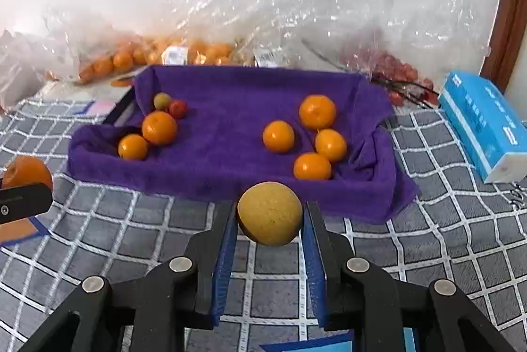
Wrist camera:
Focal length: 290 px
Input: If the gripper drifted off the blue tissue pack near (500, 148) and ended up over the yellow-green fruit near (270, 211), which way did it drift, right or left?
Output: left
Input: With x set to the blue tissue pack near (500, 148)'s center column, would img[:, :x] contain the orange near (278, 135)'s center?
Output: yes
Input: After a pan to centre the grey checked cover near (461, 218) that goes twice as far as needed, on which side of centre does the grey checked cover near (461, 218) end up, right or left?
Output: left
